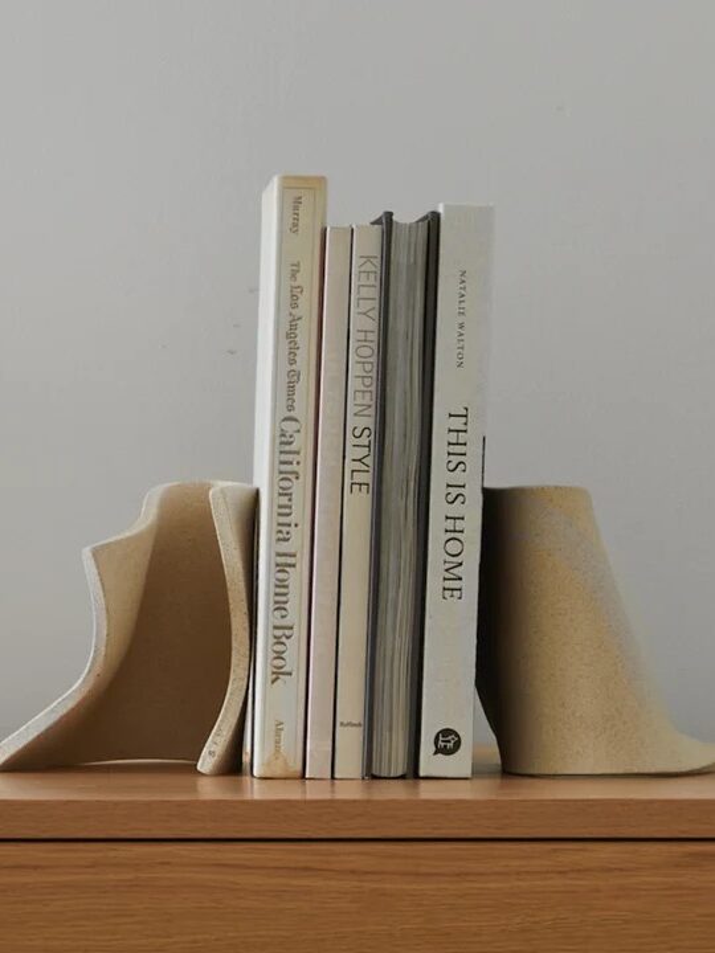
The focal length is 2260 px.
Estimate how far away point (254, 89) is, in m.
1.29
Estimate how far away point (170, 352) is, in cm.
128.0
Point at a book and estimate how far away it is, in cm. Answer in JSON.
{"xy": [285, 467], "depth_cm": 101.9}
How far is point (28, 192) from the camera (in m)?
1.27
